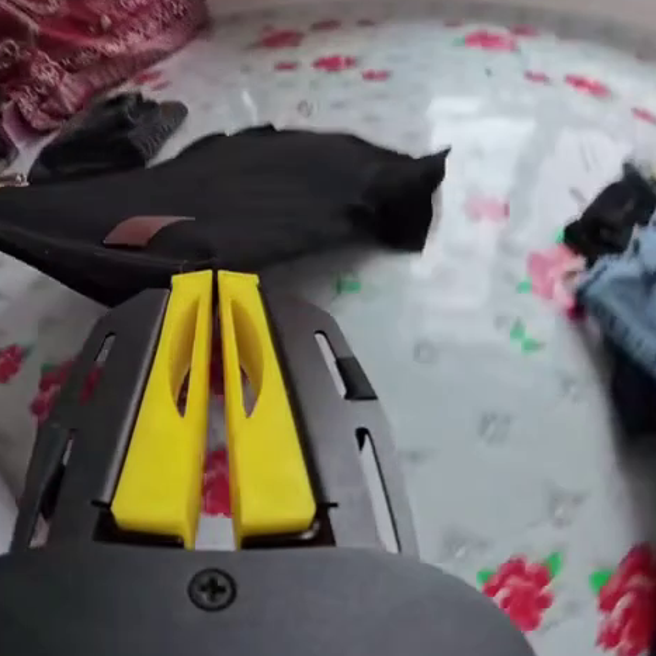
1. Distance of the spot at 92,14 from the lens? Reply in plain English.
Looks like 109.8 cm.
2. Estimate the camera's range to the spot at 398,13. Reply in plain English.
The depth is 139.9 cm.
3. What is the distance between the spot at 398,13 and the spot at 83,106, measured point to point? Reply in plain English.
Close to 138.2 cm.
4. How long would a straight line from the spot at 92,14 to the spot at 77,146 be? Reply in plain English.
About 90.6 cm apart.
5. Of the spot at 461,111 and the spot at 16,129, which sits deeper in the scene? Reply in plain English.
The spot at 16,129 is further.
